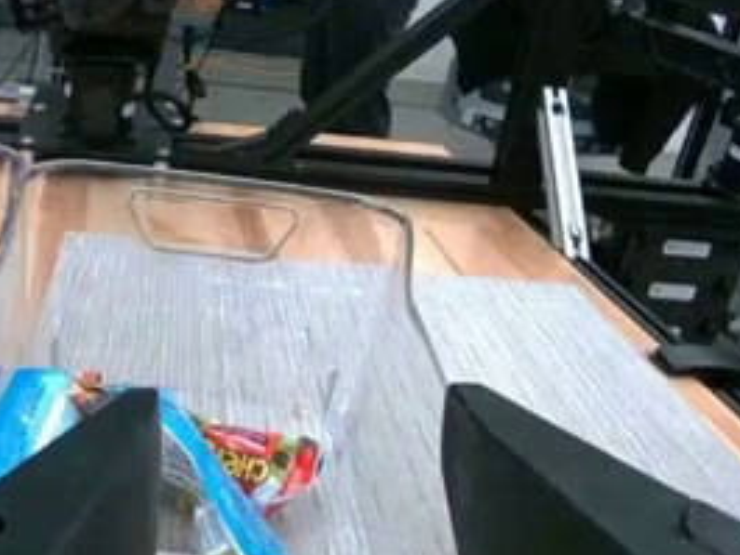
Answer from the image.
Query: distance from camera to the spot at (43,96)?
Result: I'd estimate 77.2 centimeters.
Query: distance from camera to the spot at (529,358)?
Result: I'd estimate 54.6 centimeters.
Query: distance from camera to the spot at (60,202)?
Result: I'd estimate 63.5 centimeters.
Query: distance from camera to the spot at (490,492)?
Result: I'd estimate 9.3 centimeters.
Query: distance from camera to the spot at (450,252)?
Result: I'd estimate 69.9 centimeters.
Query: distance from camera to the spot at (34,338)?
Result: I'd estimate 45.0 centimeters.
